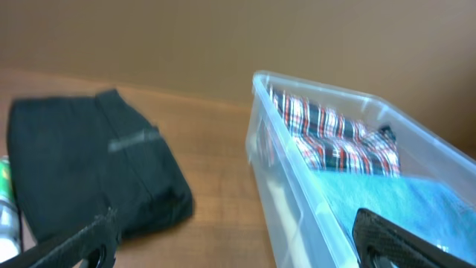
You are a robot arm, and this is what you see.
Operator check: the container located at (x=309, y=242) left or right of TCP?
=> right
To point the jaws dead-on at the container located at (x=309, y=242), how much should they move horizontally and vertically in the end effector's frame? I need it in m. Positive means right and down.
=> 0.057, 0.087
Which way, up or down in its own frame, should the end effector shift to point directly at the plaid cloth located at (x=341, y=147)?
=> down
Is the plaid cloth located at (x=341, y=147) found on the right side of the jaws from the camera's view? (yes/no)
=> yes
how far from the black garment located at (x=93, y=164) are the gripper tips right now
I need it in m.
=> 0.252
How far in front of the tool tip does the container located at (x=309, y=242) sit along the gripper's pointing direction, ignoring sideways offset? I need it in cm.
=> 6.2
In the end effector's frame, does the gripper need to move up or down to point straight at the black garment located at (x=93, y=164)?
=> down
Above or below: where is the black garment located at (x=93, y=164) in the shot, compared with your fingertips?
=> above
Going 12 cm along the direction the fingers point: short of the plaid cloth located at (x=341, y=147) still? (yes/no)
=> yes
